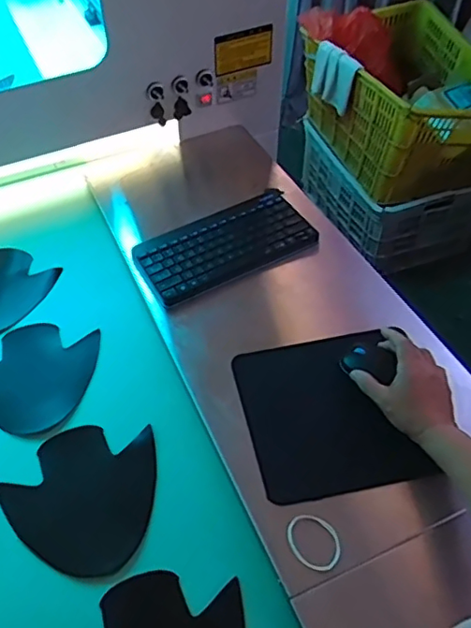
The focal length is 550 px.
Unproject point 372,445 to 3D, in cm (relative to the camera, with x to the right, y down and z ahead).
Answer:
(16.4, 15.9, 70.4)

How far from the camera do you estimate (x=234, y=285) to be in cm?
85.8

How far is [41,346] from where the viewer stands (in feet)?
2.721

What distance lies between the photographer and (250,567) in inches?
24.89

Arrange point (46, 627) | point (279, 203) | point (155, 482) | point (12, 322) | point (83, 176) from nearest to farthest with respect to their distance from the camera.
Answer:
1. point (46, 627)
2. point (155, 482)
3. point (12, 322)
4. point (279, 203)
5. point (83, 176)

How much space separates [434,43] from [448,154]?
1.747 ft

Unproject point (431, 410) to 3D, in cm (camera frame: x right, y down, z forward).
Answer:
(22.5, 11.1, 67.9)

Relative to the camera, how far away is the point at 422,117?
1613mm

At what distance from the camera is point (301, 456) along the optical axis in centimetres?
69.2

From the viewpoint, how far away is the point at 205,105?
42.78 inches

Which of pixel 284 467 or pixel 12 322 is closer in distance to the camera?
pixel 284 467

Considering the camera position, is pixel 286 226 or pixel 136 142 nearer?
pixel 286 226

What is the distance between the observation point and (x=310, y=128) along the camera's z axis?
2107 mm

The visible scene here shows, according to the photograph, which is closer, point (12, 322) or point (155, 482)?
point (155, 482)

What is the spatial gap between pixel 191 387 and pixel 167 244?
26.1 cm

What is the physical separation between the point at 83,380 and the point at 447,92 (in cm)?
162.2

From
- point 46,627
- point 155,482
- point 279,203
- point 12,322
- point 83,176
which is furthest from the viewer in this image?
point 83,176

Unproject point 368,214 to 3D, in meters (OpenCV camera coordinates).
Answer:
(0.451, -0.344, 1.935)

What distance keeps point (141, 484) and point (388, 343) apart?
0.371 meters

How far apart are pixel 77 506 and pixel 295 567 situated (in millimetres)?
266

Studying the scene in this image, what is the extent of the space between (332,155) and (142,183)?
1.055 m

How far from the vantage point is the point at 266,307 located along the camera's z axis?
862mm

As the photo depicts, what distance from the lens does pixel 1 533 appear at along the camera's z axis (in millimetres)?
656
